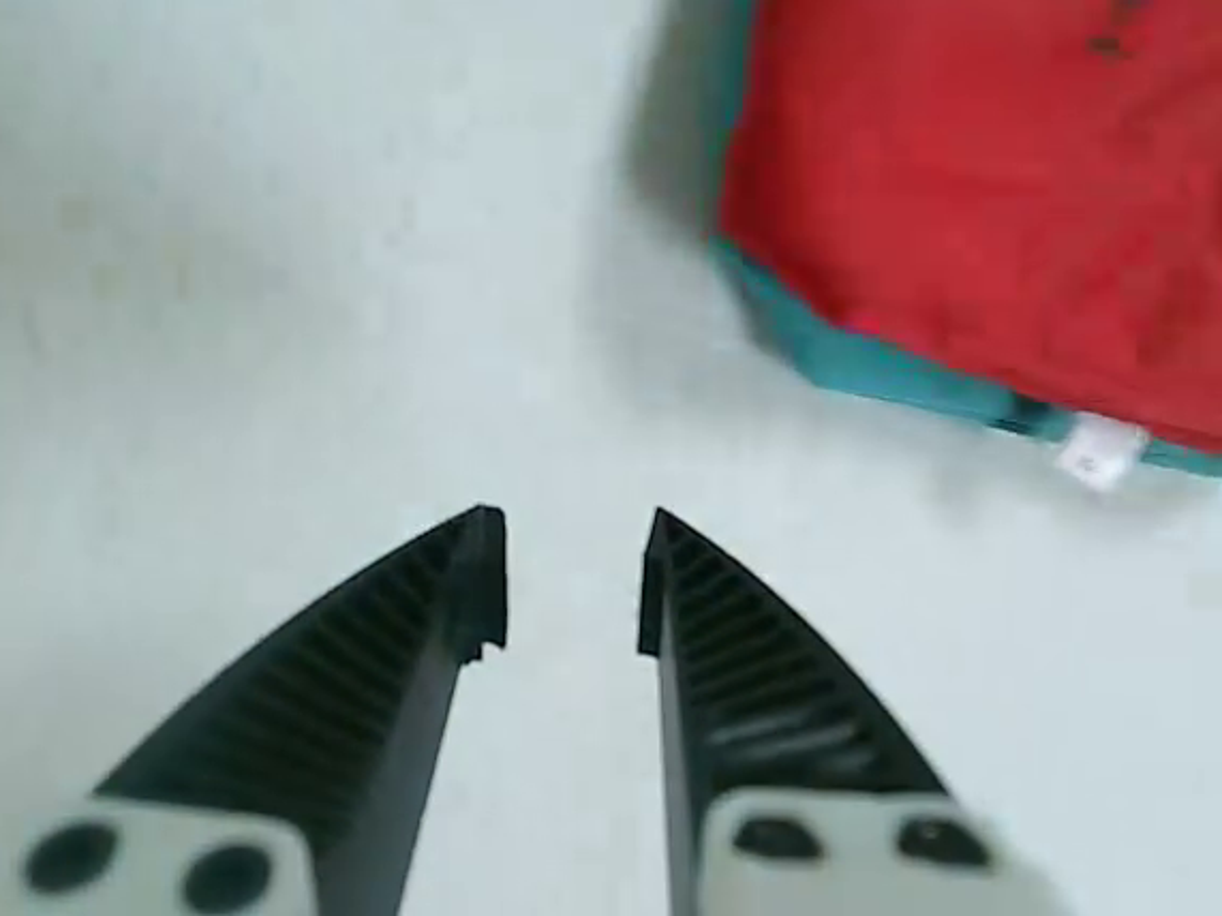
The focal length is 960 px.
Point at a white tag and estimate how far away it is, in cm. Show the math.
Pixel: (1101, 450)
Edge pixels: (1067, 434), (1132, 467)
Size in the image = √((1132 − 1067)² + (467 − 434)²) = 73 px
Actual size ≈ 1.9 cm
Distance from the camera = focal length × actual size ÷ size in the image = 960 × 1.9 ÷ 73 = 25.0 cm
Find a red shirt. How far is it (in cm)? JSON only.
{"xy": [985, 125], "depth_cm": 20.7}
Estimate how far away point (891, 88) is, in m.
0.20
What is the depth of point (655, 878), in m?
0.23
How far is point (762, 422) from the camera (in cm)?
23.7
